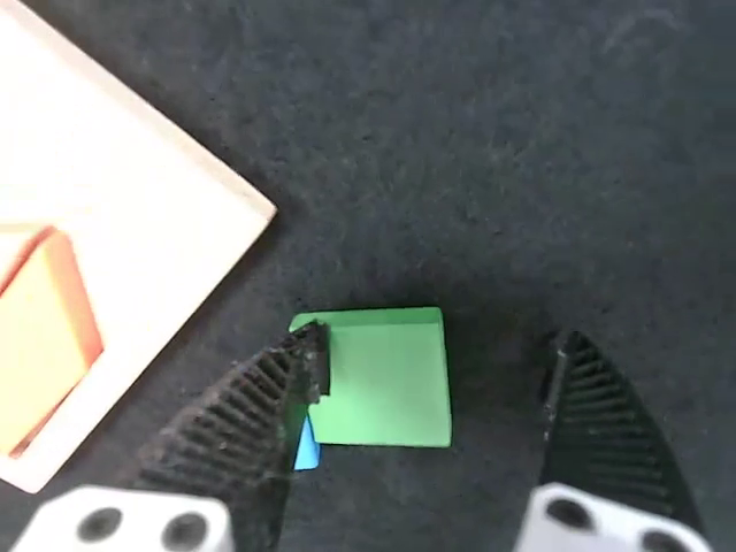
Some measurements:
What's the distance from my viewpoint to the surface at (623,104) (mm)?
Estimated at 101 mm.

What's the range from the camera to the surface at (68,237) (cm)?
The surface at (68,237) sits about 12.6 cm away.

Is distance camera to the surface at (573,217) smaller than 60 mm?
No

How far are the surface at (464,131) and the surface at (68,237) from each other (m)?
Around 0.096 m.

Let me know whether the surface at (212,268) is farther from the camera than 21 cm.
No

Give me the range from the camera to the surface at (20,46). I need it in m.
Its depth is about 0.102 m.

